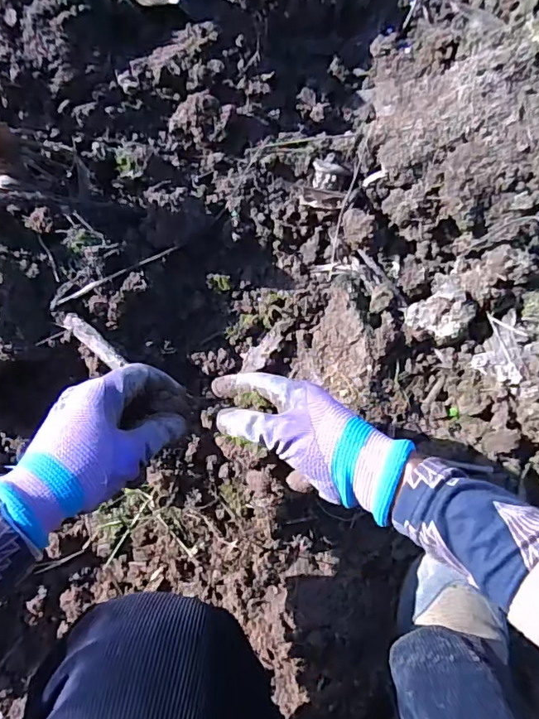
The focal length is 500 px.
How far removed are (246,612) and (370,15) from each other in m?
0.638

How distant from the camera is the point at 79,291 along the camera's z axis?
476 mm

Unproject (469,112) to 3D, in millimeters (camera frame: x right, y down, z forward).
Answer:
(200, -246, 527)

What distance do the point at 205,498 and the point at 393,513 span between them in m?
0.211

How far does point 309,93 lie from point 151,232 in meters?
0.232

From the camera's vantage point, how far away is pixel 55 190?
480mm

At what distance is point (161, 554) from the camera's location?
1.544 feet

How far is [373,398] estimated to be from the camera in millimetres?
487

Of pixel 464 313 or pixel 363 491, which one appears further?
pixel 464 313

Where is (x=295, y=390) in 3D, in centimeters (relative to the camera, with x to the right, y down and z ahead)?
(1.9, 2.4, 36.9)

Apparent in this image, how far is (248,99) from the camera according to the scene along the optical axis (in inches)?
20.74

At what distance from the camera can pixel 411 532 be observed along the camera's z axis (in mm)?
308

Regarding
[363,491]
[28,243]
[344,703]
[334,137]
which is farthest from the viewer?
[334,137]

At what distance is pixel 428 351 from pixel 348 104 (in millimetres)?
296

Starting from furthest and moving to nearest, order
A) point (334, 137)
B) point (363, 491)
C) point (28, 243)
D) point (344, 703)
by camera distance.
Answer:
1. point (334, 137)
2. point (28, 243)
3. point (344, 703)
4. point (363, 491)

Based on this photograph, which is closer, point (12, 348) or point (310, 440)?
point (310, 440)

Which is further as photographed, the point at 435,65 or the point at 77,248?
the point at 435,65

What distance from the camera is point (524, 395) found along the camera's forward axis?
463 millimetres

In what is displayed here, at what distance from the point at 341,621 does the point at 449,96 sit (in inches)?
20.85

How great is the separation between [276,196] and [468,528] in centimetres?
38.4

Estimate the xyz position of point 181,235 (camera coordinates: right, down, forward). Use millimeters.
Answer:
(-89, -123, 507)

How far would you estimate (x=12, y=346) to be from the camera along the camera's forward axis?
1.517 feet

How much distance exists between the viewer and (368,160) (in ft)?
1.751
